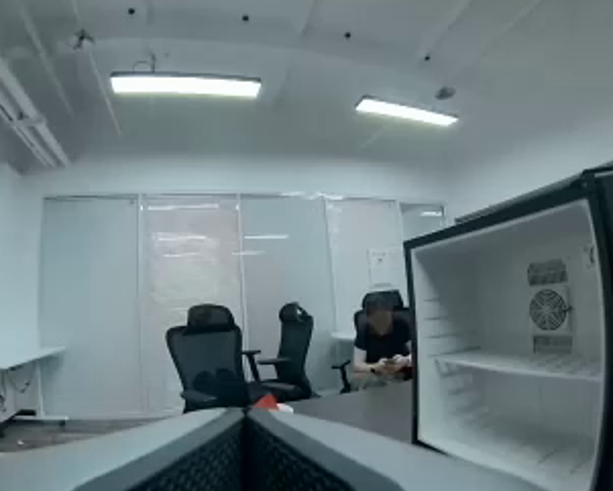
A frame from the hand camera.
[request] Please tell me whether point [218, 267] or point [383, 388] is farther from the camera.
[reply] point [218, 267]
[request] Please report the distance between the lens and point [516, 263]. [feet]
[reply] 2.1
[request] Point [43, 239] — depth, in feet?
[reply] 8.4
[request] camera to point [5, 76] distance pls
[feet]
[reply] 5.0
